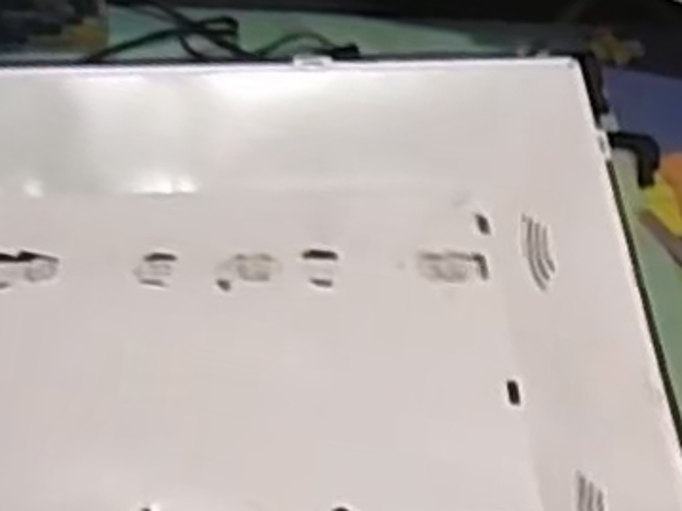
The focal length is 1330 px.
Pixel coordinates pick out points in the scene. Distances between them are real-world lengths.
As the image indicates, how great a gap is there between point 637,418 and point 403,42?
36.3cm

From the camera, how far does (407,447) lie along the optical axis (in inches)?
25.30

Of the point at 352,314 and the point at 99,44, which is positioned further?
the point at 99,44

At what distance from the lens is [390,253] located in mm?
719

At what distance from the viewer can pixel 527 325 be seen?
0.682m

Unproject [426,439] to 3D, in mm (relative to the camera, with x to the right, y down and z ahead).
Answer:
(41, 88, 645)

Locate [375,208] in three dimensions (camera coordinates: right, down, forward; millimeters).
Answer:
(19, -26, 737)

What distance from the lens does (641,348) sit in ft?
2.127

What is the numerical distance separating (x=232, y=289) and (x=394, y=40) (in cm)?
27.7

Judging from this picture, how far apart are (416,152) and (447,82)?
0.149ft

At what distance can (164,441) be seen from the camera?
630mm

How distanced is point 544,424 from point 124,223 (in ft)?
0.815

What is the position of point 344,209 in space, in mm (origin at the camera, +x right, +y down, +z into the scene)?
(2, -25, 735)

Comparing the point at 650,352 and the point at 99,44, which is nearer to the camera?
the point at 650,352

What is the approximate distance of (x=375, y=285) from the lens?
2.317 feet

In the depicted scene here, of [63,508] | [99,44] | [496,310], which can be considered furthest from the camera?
[99,44]

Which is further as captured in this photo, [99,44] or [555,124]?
[99,44]

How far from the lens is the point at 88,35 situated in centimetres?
86.1

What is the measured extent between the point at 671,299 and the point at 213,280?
25.6cm

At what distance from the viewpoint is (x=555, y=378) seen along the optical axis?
25.89 inches

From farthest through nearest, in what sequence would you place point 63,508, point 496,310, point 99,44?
point 99,44 > point 496,310 > point 63,508

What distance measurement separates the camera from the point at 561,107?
74.5cm

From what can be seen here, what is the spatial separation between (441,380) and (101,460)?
0.564 feet
